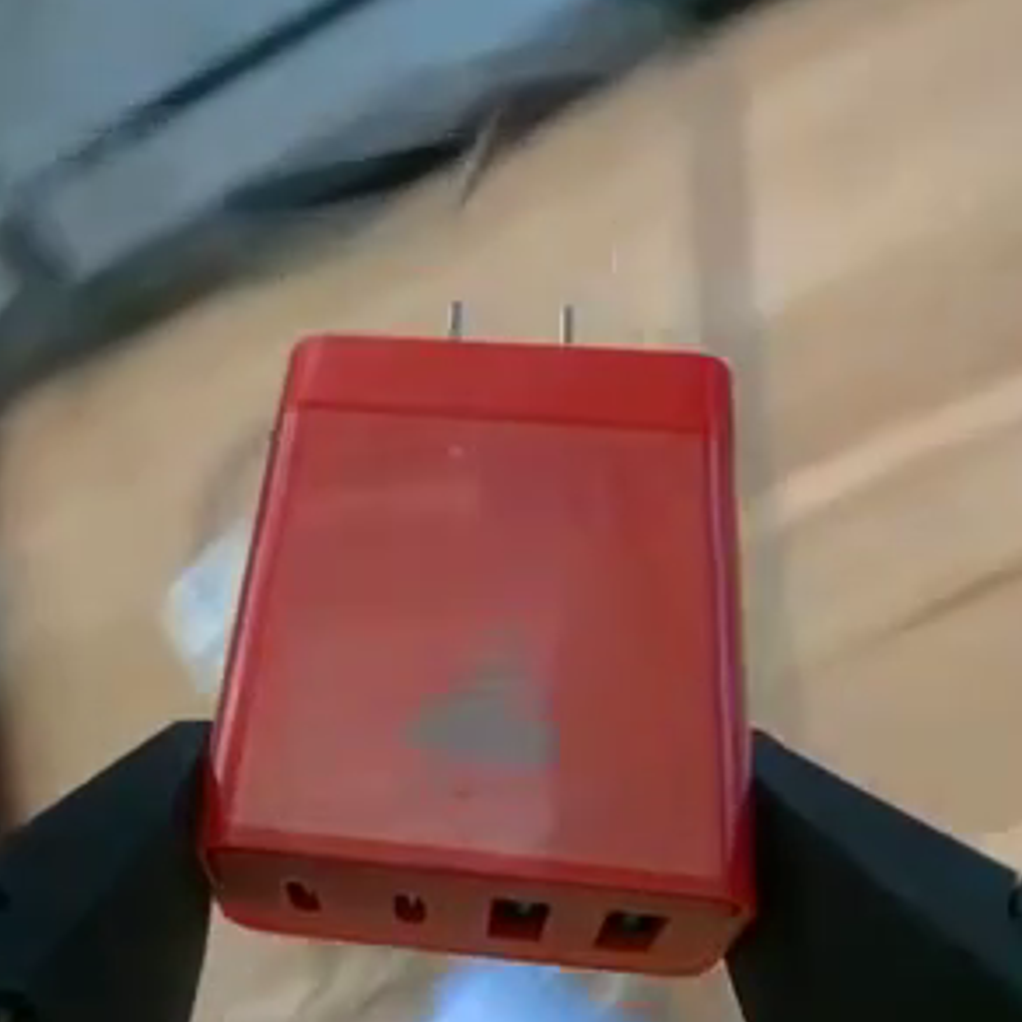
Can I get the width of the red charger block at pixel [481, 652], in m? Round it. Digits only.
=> 0.04
